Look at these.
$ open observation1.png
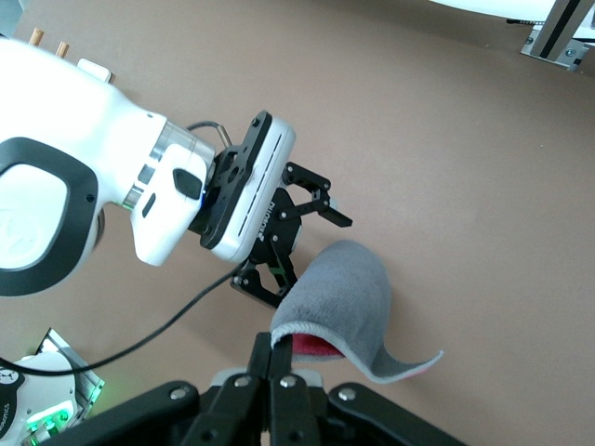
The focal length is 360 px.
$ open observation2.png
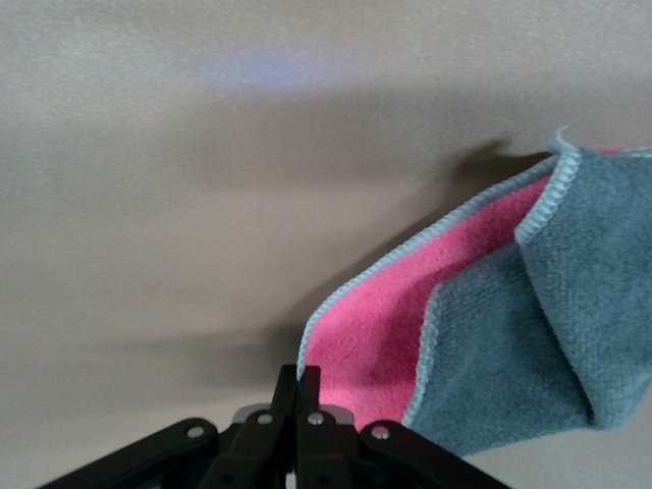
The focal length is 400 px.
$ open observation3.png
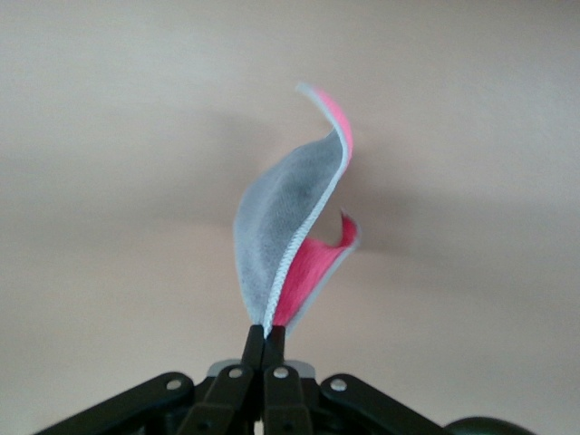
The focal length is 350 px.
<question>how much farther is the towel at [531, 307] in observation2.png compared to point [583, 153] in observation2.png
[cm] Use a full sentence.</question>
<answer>The towel at [531, 307] in observation2.png is more remote from the camera than point [583, 153] in observation2.png by 3.2 cm.</answer>
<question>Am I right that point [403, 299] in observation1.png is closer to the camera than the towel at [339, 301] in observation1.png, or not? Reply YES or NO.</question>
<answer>NO</answer>
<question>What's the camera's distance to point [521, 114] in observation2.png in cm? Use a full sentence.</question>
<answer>The z-distance from the camera to point [521, 114] in observation2.png is 14.1 cm.</answer>
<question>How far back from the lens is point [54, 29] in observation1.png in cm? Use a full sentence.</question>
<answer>The depth of point [54, 29] in observation1.png is 95.6 cm.</answer>
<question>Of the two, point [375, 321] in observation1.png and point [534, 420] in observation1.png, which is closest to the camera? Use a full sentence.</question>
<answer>In the comparison between point [375, 321] in observation1.png and point [534, 420] in observation1.png, the closer to the camera is point [375, 321] in observation1.png.</answer>
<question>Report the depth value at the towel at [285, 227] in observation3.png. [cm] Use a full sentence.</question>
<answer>The range from the camera to the towel at [285, 227] in observation3.png is 19.2 cm.</answer>
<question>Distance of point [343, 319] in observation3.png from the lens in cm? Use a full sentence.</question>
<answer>The distance from the camera to point [343, 319] in observation3.png is 49.8 cm.</answer>
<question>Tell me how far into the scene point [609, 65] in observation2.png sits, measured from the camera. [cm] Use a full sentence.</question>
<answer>The range from the camera to point [609, 65] in observation2.png is 13.8 cm.</answer>
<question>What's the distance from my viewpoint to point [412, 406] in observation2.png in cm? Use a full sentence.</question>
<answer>Point [412, 406] in observation2.png is at a depth of 15.5 cm.</answer>
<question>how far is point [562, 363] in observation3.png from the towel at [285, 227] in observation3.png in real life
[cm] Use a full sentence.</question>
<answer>The 3D distance between the towel at [285, 227] in observation3.png and point [562, 363] in observation3.png comes to 53.7 cm.</answer>
